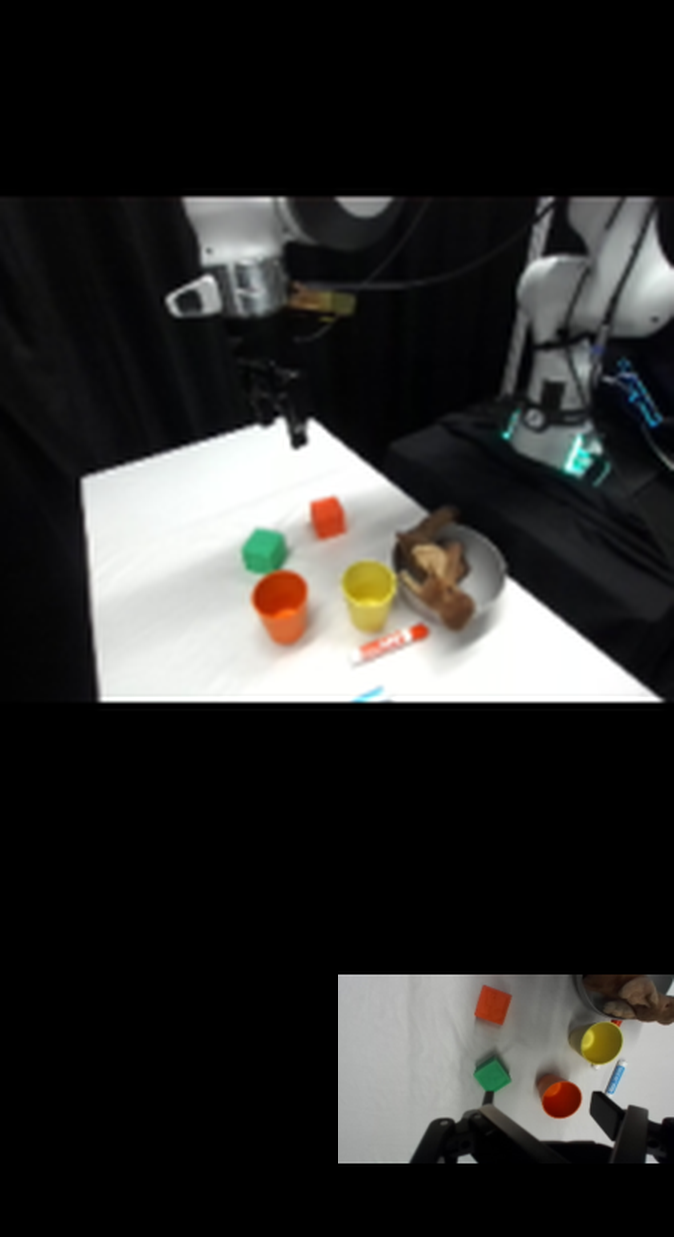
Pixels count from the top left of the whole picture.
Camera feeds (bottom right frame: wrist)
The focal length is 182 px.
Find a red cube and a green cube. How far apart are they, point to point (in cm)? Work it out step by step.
Red cube: pixel (493, 1005), depth ~ 33.3 cm
Green cube: pixel (491, 1074), depth ~ 36.5 cm
Difference across the image ~ 12.8 cm
Depth difference = 36.5 - 33.3 = 3.2 cm
Total distance = sqrt(difference across the image**2 + depth difference**2) = sqrt(12.8**2 + 3.2**2) = 13.2 cm
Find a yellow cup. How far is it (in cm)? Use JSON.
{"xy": [599, 1042], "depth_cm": 39.5}
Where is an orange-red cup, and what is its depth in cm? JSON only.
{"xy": [560, 1098], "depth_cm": 41.9}
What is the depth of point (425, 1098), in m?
0.420
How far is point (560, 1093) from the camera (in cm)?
42.4
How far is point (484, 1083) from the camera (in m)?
0.370
